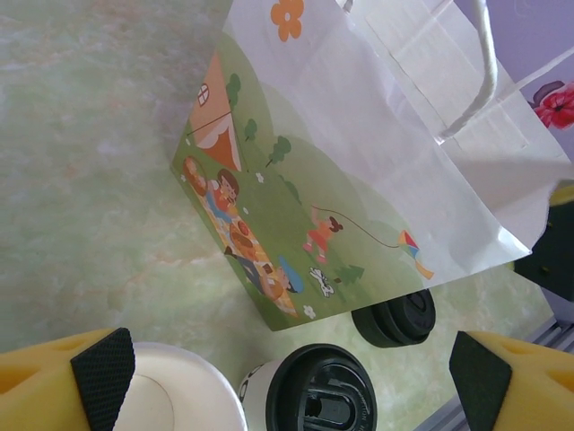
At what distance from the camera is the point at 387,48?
0.269 m

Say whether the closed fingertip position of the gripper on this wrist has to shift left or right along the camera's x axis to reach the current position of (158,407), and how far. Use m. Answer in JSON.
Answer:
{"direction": "left", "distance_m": 0.083}

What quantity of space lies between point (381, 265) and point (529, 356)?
0.140m

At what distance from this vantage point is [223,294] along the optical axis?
0.361 m

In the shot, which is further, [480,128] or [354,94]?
[480,128]

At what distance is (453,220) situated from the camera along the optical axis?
0.167 meters

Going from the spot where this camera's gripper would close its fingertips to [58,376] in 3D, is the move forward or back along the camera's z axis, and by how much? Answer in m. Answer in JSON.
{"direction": "back", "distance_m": 0.029}

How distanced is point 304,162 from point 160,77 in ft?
0.951

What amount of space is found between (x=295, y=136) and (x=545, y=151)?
0.554 feet

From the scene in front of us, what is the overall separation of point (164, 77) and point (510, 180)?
0.380m

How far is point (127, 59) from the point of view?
409 mm

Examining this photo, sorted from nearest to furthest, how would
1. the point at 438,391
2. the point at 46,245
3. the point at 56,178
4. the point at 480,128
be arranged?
1. the point at 480,128
2. the point at 46,245
3. the point at 56,178
4. the point at 438,391

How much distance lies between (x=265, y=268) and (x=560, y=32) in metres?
0.655

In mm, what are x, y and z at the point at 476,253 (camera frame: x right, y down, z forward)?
(90, 18, 165)

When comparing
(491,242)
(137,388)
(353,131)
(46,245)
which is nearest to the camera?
(491,242)

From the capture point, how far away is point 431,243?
18.0 centimetres

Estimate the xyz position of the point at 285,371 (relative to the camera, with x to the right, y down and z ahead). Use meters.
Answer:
(-0.001, 0.110, 0.248)

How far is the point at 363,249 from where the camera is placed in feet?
0.712

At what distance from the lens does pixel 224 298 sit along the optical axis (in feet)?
1.181

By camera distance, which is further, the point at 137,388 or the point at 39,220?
the point at 39,220

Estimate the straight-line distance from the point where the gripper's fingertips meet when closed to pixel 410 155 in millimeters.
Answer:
109

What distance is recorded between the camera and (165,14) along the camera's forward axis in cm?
45.9

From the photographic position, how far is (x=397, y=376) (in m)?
0.420

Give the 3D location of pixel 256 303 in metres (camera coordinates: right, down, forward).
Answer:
(-0.032, 0.093, 0.369)

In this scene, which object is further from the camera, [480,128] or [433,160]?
[480,128]

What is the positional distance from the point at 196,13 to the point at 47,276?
1.280 feet

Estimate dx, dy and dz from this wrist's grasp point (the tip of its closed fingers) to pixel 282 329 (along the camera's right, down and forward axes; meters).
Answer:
(-0.006, 0.085, 0.257)
